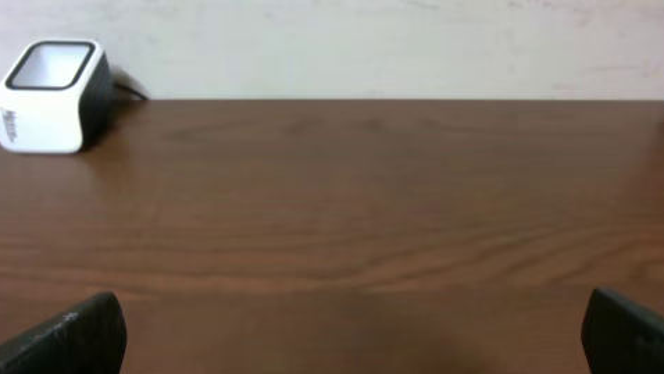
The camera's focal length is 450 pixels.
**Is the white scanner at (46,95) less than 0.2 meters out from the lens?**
no

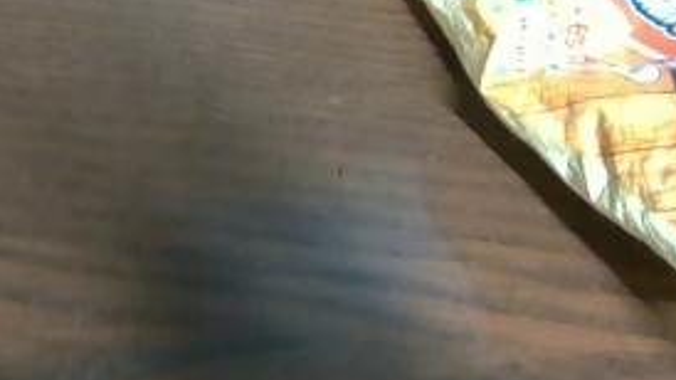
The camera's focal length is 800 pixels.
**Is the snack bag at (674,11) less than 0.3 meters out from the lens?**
yes

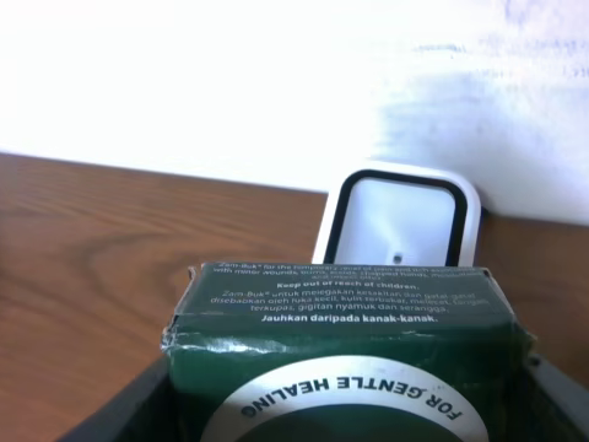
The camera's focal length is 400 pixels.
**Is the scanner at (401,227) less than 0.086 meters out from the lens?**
no

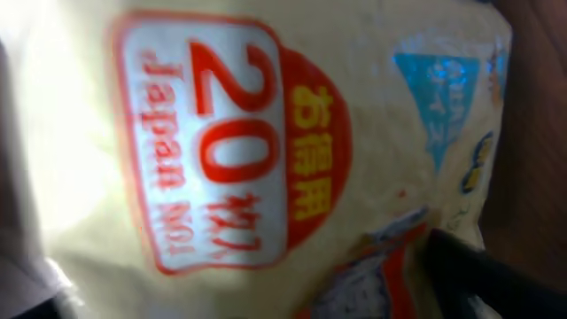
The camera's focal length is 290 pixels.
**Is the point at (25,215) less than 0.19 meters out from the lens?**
yes

